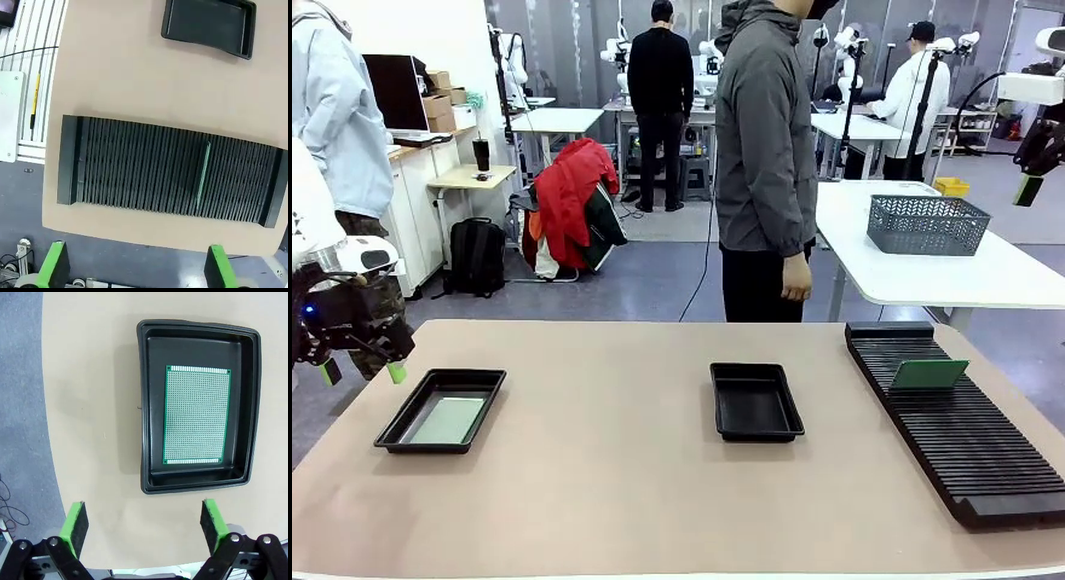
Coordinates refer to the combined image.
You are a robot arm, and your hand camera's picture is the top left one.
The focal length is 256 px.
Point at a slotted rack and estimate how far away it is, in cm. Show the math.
Pixel: (126, 172)
Edge pixels: (169, 213), (178, 129)
Apparent span = √((178 - 169)² + (213 - 129)²) = 84 px
True span ≈ 17.5 cm
Distance = focal length · true span / apparent span = 256 · 17.5 / 84 = 53.3 cm
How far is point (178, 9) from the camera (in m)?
0.442
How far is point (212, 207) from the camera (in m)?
0.529
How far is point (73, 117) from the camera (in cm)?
45.9
